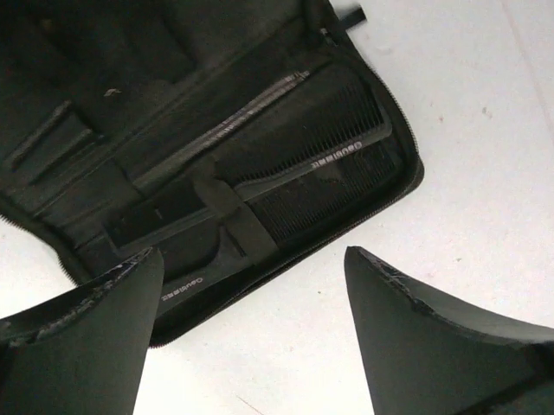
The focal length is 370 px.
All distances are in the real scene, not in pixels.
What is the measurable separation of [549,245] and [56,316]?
0.282 m

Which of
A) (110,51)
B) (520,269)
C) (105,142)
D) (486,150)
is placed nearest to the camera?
(110,51)

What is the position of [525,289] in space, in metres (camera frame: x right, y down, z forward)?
(0.166, 0.055, 0.258)

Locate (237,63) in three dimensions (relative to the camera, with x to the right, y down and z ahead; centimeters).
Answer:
(-2.1, -7.6, 19.6)

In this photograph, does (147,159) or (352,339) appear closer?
(147,159)

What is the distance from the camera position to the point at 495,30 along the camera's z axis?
0.690ft

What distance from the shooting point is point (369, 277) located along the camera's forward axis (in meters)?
0.118

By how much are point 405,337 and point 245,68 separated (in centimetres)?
15.8

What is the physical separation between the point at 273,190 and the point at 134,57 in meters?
0.103

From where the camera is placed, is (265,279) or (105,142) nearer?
(105,142)

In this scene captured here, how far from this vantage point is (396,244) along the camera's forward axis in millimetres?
245

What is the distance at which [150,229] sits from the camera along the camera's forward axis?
0.227 m

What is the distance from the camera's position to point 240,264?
234 millimetres

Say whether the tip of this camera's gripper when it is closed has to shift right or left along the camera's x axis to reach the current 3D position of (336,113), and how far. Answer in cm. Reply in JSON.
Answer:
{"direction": "right", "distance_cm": 4.3}

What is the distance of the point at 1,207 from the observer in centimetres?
20.9

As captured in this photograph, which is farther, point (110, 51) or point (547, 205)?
point (547, 205)

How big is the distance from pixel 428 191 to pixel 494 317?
16.8cm

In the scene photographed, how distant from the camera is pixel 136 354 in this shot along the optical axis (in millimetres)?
113

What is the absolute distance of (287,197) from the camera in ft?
0.733

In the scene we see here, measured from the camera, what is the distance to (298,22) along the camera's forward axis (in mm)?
192

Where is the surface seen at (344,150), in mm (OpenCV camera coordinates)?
(38, -32, 215)

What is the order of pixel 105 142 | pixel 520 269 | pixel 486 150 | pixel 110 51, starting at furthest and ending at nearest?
1. pixel 520 269
2. pixel 486 150
3. pixel 105 142
4. pixel 110 51

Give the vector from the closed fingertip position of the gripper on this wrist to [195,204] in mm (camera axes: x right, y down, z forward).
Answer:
(-39, -21, 73)

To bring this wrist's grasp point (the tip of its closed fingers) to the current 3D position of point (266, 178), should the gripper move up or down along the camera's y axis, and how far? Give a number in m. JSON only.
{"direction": "up", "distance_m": 0.036}

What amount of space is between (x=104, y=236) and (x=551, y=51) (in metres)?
0.283

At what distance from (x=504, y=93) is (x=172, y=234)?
21.2 cm

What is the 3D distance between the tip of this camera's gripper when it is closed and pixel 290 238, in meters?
0.084
